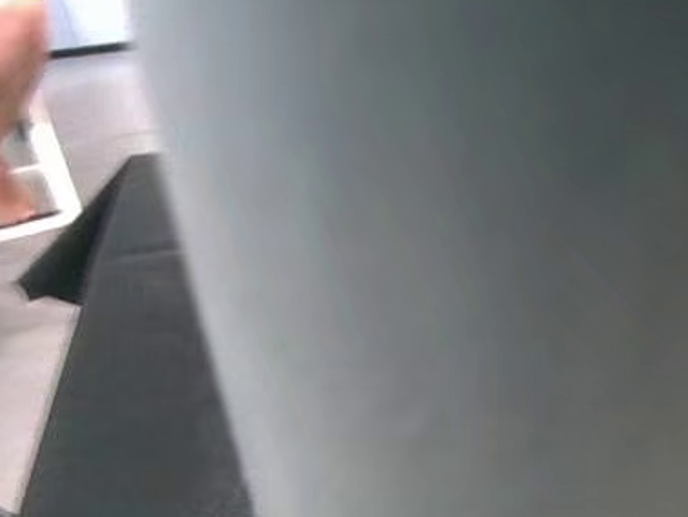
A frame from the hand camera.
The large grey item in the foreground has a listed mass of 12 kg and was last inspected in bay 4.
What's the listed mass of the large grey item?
Its listed mass is 12 kg.
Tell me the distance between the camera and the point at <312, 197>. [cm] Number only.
4.6
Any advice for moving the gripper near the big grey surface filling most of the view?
Go slowly and avoid bumping it.
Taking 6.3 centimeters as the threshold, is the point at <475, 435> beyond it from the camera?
No.
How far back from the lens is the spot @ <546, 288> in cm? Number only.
4.1
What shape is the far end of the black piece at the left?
It has an angular, pointed shape with straight edges.
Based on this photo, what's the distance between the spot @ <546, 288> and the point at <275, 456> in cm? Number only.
2.7
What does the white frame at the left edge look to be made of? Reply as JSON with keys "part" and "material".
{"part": "white frame", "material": "painted metal or plastic"}
